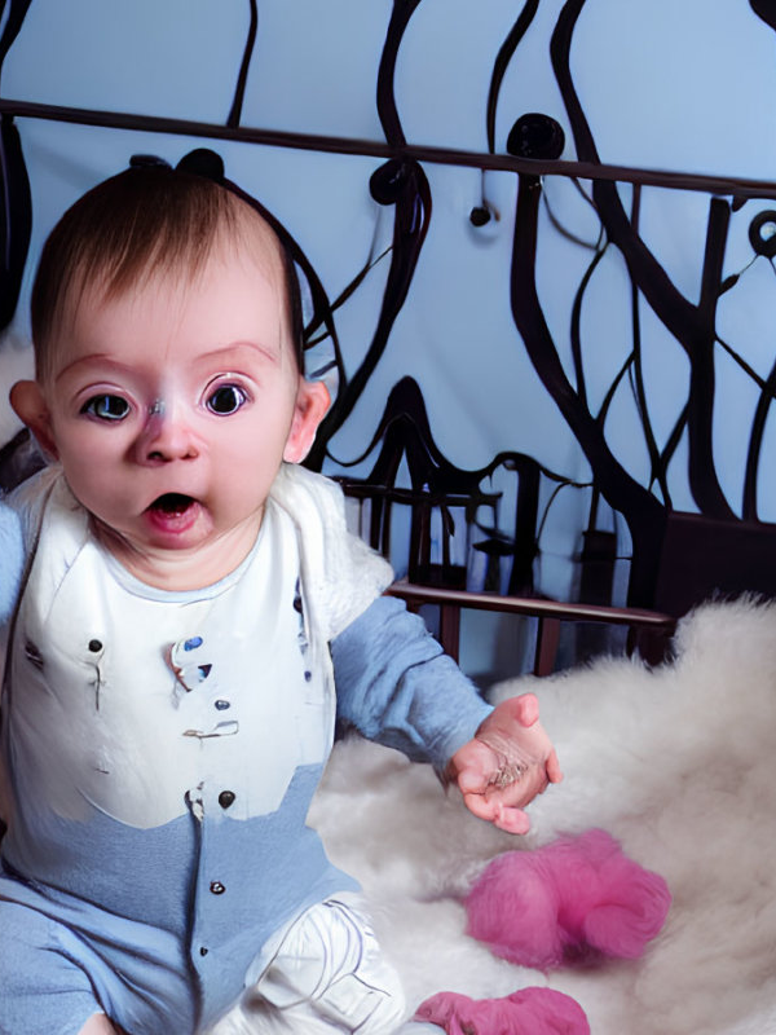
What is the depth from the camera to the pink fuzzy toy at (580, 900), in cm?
72.5
